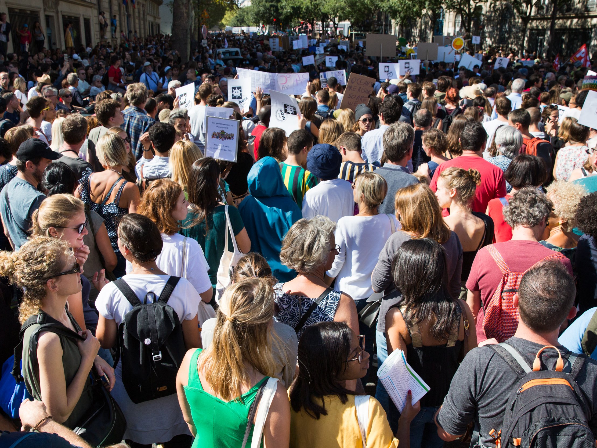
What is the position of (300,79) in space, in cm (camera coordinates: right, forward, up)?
(4, 896, 271)

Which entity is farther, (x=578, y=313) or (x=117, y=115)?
(x=117, y=115)

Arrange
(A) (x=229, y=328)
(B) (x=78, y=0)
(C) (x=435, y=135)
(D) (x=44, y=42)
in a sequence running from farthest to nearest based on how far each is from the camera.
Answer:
(B) (x=78, y=0)
(D) (x=44, y=42)
(C) (x=435, y=135)
(A) (x=229, y=328)

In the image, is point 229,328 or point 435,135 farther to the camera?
point 435,135

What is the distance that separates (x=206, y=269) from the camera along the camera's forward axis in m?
3.21

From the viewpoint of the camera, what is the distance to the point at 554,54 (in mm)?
36956

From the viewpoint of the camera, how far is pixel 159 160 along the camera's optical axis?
4832 mm

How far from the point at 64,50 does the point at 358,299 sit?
2427 cm

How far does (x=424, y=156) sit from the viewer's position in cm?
657

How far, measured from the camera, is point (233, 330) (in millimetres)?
1931

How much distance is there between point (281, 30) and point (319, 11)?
62.3ft

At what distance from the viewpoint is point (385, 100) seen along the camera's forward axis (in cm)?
640

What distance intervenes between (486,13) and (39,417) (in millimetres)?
48517

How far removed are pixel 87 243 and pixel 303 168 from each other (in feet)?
6.62

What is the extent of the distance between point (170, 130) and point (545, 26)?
42.2 metres

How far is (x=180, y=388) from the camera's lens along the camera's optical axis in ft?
7.02

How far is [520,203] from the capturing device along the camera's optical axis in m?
2.95

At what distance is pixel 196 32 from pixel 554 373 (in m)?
43.5

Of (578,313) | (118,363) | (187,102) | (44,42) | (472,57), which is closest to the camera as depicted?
(118,363)

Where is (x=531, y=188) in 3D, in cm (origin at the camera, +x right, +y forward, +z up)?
(146, 304, 22)

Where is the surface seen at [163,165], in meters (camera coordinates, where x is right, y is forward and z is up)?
(-1.36, 4.81, 0.59)

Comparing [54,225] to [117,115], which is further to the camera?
[117,115]

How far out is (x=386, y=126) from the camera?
6.31 m
